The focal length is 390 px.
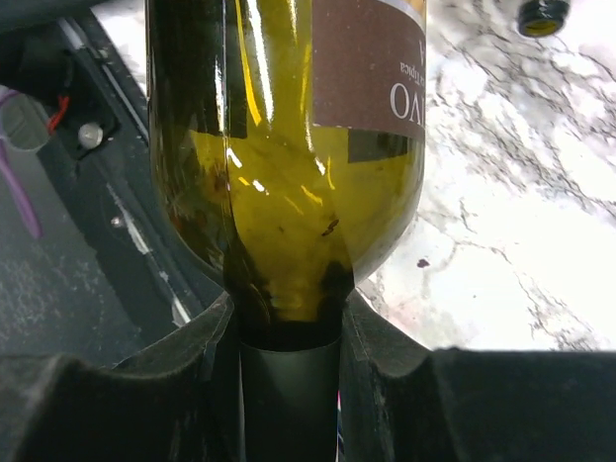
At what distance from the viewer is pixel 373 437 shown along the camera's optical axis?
2.74 inches

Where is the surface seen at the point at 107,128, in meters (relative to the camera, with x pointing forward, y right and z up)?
(0.427, -0.221, 0.113)

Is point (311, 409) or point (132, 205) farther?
point (132, 205)

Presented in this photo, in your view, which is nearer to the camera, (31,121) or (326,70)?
(326,70)

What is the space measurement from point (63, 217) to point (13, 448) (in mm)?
489

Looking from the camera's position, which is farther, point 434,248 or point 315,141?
point 434,248

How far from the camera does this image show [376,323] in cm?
9.7

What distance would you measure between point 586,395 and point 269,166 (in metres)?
0.07

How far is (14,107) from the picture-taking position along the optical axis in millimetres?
469

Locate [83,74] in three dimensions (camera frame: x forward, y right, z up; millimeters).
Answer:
(437, -253, 176)

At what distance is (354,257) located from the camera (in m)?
0.11

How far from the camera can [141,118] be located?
423 mm

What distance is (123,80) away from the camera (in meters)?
0.43

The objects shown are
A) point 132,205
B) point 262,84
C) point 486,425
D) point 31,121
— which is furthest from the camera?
point 31,121

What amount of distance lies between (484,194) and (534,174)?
42 millimetres

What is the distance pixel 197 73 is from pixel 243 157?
0.88 inches

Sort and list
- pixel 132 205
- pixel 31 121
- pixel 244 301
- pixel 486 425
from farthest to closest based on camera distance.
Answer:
1. pixel 31 121
2. pixel 132 205
3. pixel 244 301
4. pixel 486 425

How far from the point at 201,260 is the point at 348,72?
6.3 cm

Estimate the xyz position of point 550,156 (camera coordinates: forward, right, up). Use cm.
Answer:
(31.5, 20.0, 6.1)

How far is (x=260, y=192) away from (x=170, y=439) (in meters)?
0.06

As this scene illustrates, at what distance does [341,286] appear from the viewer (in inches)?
4.37

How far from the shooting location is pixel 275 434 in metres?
0.11

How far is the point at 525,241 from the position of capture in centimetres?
31.9
